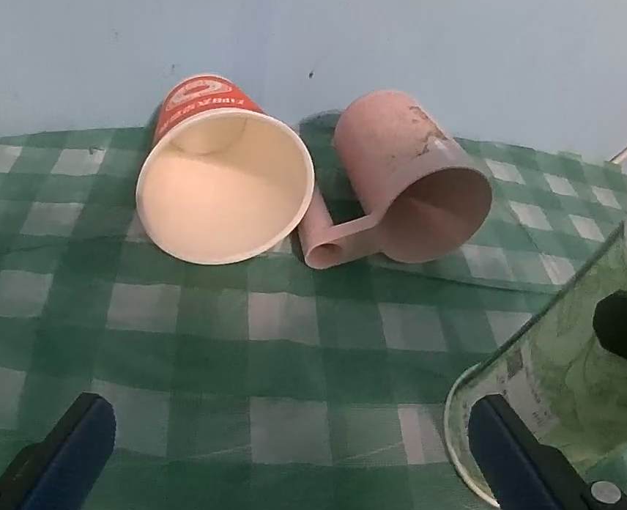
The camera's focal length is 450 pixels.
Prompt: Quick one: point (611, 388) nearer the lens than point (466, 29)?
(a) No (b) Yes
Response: b

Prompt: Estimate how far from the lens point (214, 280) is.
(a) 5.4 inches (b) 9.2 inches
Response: b

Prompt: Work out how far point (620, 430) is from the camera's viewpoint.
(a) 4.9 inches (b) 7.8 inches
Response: a

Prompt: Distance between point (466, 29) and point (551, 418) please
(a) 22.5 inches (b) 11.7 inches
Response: b

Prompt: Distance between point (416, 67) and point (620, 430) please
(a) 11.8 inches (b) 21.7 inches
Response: a

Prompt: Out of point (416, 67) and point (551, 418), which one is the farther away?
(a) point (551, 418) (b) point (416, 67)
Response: b

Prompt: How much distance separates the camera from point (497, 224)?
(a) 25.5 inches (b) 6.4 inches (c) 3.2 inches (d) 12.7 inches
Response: d

